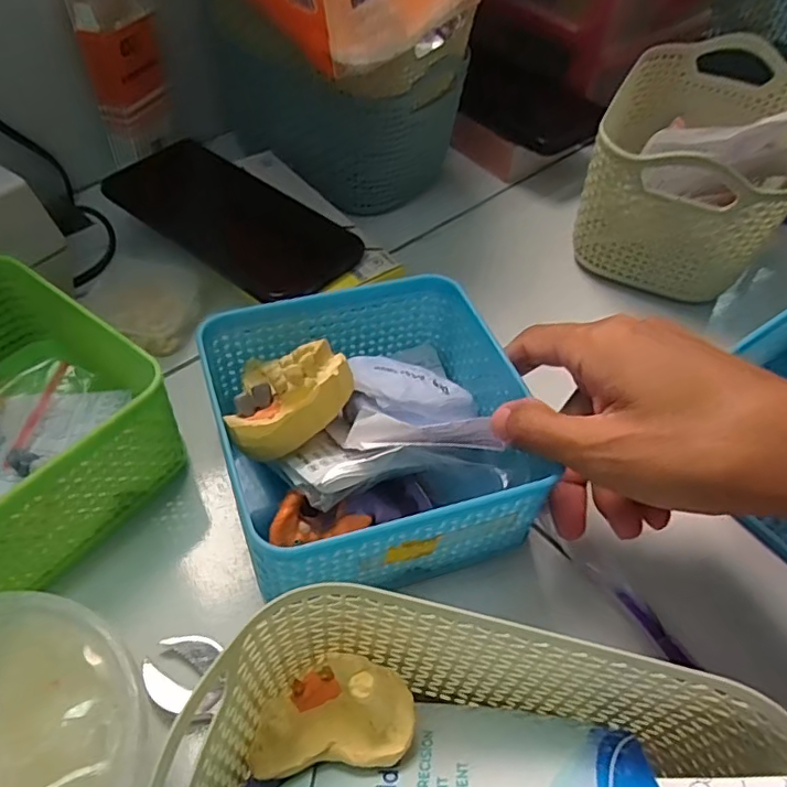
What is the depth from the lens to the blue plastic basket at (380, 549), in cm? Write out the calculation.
Edge pixels: (225, 467), (529, 391)
True size across the line of sight ≈ 14.2 cm
Size in the image = sqrt((529 - 225)^2 + (467 - 391)^2) = 313 px
Focal length ≈ 620 px
Depth = focal length * true size / size in the image = 620 * 14.2 / 313 = 28.1 cm
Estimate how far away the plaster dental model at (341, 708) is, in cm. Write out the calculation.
Edge pixels: (257, 717), (416, 716)
True size across the line of sight ≈ 5.1 cm
Size in the image = sqrt((416 - 257)^2 + (717 - 716)^2) = 159 px
Depth = focal length * true size / size in the image = 620 * 5.1 / 159 = 19.9 cm
